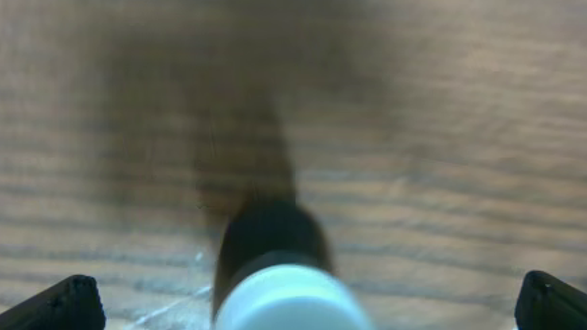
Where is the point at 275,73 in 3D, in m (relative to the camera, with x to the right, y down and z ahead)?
(-0.007, -0.039, 0.187)

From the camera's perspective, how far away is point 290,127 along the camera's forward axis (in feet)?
0.613

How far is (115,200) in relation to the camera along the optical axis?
177 millimetres

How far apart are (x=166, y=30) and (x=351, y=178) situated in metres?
0.100

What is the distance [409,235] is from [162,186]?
107mm

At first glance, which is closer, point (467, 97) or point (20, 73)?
point (20, 73)

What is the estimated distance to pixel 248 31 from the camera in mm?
186

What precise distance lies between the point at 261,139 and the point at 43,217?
0.091 meters

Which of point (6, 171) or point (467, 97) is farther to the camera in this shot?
point (467, 97)

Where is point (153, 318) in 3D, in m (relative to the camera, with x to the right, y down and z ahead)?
(-0.056, 0.061, 0.178)

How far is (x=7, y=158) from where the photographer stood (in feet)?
0.565

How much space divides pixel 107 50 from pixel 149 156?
0.047 meters

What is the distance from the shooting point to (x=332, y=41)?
19.0 centimetres

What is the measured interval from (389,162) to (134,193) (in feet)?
0.353

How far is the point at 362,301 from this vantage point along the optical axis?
7.44 inches

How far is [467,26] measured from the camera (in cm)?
19.8

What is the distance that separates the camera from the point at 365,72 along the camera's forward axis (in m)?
0.192

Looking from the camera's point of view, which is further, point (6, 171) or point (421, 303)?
point (421, 303)

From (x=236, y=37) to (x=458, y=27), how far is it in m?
0.101

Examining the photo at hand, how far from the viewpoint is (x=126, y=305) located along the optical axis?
177 millimetres

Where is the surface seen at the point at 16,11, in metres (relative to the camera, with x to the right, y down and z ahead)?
(-0.112, -0.062, 0.174)
